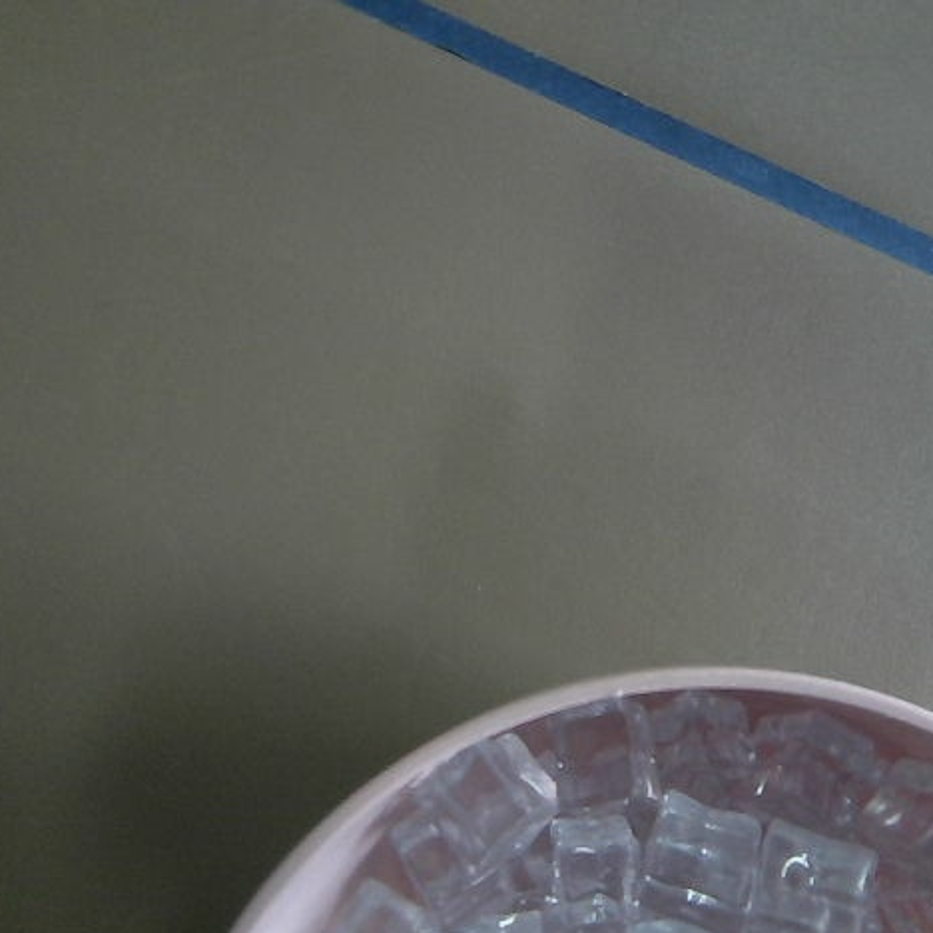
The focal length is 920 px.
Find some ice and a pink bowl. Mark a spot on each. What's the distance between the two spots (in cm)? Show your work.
Ice: pixel (595, 848), depth ≈ 21.0 cm
Pink bowl: pixel (298, 898), depth ≈ 17.3 cm
Gap in the image plane ≈ 5.6 cm
Depth gap = 21.0 - 17.3 = 3.7 cm
Total distance = sqrt(gap in the image plane^2 + depth gap^2) = sqrt(5.6^2 + 3.7^2) = 6.7 cm
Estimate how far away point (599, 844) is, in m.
0.210
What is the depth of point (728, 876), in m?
0.208
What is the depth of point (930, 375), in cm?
26.6
